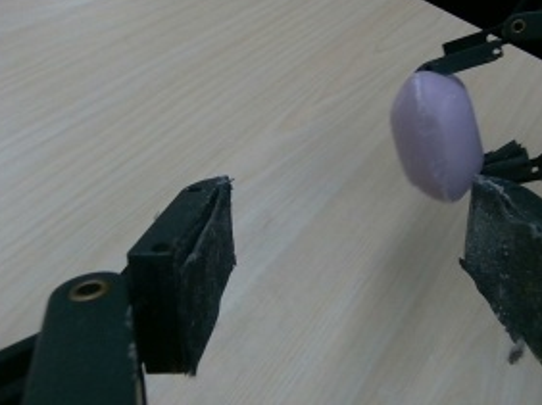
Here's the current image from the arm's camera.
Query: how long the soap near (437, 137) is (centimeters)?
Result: roughly 5.1 cm
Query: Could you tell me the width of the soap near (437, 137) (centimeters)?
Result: roughly 3.2 cm
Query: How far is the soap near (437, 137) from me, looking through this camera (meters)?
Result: roughly 0.154 m
